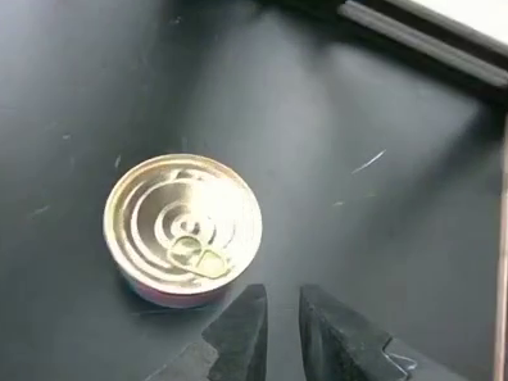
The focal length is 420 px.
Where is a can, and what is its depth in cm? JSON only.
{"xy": [181, 216], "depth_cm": 23.2}
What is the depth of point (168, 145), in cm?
30.0
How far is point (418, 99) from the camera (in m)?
0.38
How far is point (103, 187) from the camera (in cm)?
27.5
